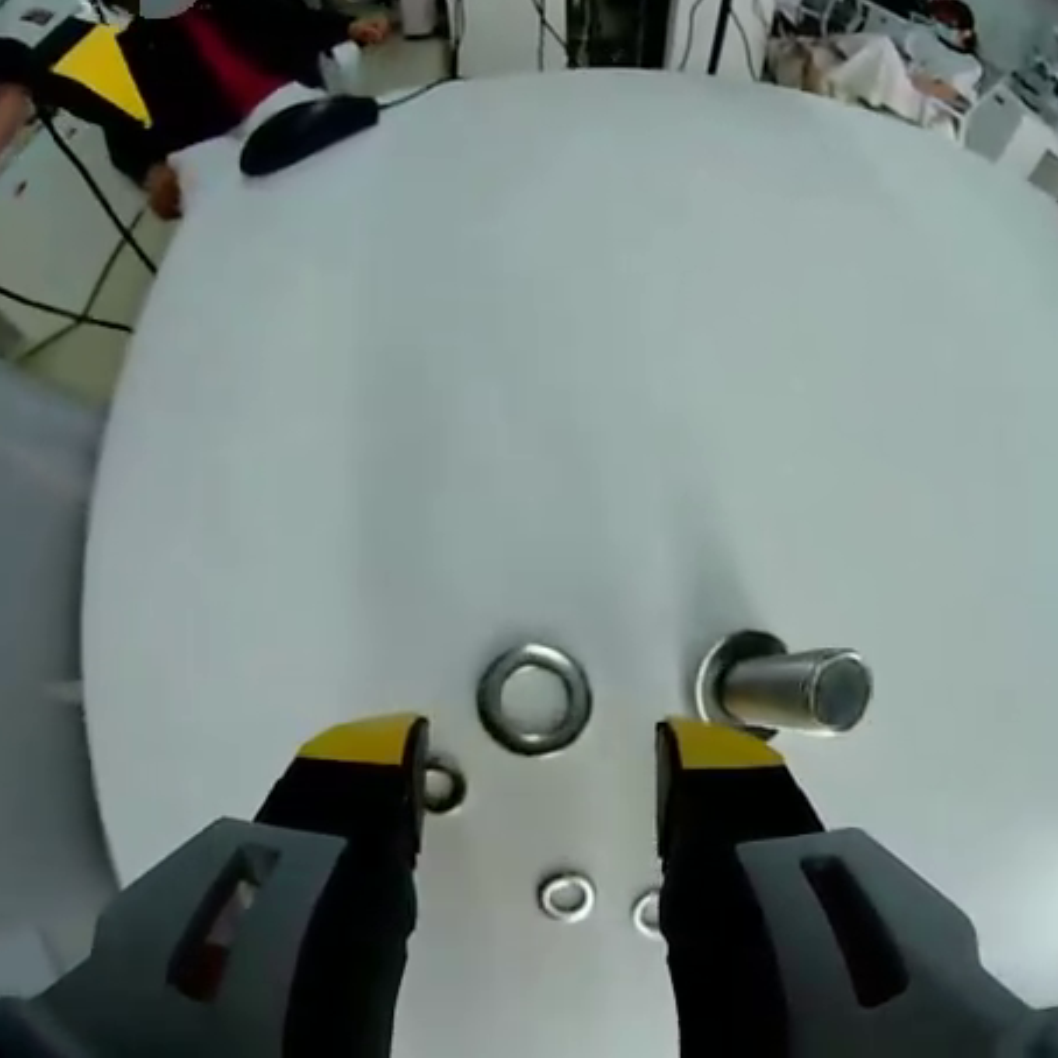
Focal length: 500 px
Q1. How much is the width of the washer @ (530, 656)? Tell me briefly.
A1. The washer @ (530, 656) is approximately 35 mm in width.

